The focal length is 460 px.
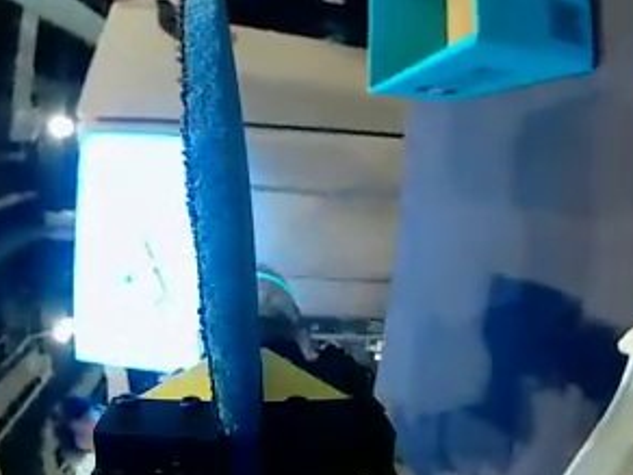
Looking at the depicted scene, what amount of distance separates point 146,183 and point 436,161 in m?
1.393

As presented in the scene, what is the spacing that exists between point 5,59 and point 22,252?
215.3 centimetres

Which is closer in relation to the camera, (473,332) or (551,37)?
(551,37)

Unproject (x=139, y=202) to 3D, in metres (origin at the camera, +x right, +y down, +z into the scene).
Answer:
(-0.740, -0.139, 1.816)

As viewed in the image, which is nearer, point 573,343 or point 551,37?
point 551,37

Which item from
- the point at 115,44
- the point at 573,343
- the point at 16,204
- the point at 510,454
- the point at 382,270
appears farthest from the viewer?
the point at 16,204

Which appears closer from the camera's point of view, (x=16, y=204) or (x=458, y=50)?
(x=458, y=50)

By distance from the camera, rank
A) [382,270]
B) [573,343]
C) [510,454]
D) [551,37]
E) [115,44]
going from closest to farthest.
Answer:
1. [551,37]
2. [573,343]
3. [510,454]
4. [115,44]
5. [382,270]

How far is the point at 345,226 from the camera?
6.826 feet

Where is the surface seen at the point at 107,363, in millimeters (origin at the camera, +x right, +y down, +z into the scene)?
(-917, 592, 1853)

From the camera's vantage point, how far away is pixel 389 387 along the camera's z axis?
37.77 inches

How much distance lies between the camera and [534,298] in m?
0.477

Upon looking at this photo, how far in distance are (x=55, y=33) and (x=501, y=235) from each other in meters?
5.468

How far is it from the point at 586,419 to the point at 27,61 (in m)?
5.295

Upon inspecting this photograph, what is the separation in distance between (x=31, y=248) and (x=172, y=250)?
3.690 metres

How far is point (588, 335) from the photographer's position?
1.232ft

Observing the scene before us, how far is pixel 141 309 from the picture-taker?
1.860m

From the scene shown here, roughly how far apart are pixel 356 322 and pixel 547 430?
6.554ft

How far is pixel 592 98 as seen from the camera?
0.370 metres

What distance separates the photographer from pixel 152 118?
182.2 centimetres

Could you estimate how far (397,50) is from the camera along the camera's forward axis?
26.90 inches

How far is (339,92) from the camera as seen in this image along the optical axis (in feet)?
6.471

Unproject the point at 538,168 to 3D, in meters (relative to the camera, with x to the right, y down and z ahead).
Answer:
(0.256, -0.071, 0.474)
